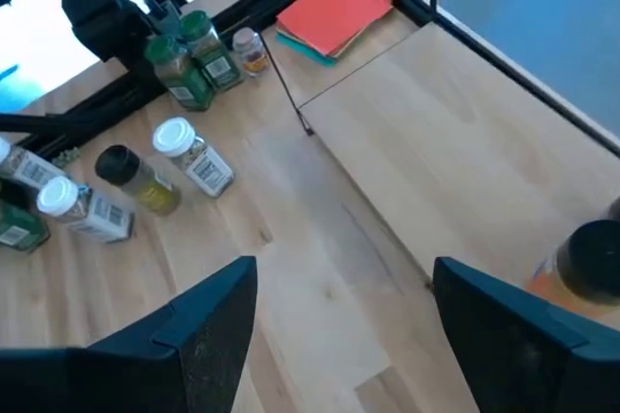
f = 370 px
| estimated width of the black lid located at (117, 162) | 4.3 cm |
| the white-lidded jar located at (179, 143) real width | 4.0 cm |
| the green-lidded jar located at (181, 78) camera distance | 50.5 cm |
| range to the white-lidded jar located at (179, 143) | 39.4 cm |
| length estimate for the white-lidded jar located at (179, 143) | 10.7 cm |
